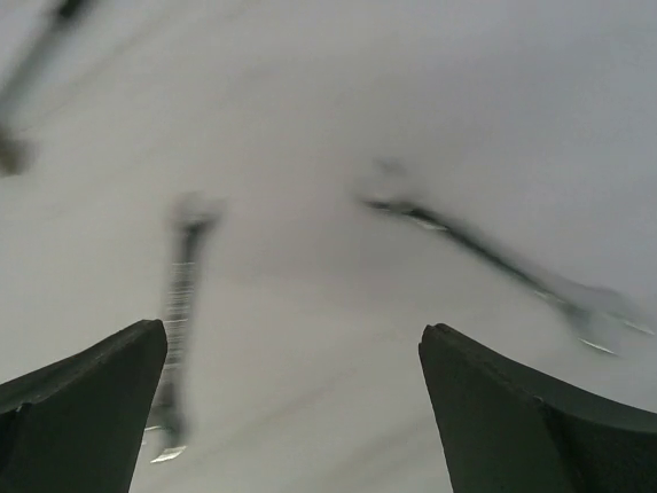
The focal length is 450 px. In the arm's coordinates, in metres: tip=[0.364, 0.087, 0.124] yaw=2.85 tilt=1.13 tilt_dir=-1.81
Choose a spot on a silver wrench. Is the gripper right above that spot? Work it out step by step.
Silver wrench: pixel (585, 306)
Spot straight below the gripper: (314, 359)
Error right in the picture ≈ 0.151 m
Error up in the picture ≈ 0.025 m
Picture right, in the arm's axes = (cos(yaw), sin(yaw)) = (cos(2.85), sin(2.85)) = (-0.958, 0.287)
Picture up, in the arm's axes = (-sin(yaw), cos(yaw)) = (-0.287, -0.958)
Move = error right × picture right + error up × picture up = 0.151 × (-0.958, 0.287) + 0.025 × (-0.287, -0.958) = (-0.152, 0.019) m
New position = tip + move = (0.364, 0.087) + (-0.152, 0.019) = (0.212, 0.106) m
Distance to move = √((-0.152)² + 0.019²) = 0.153 m
Lined up (within 0.02 m)? 0.153 ≥ 0.02, so no
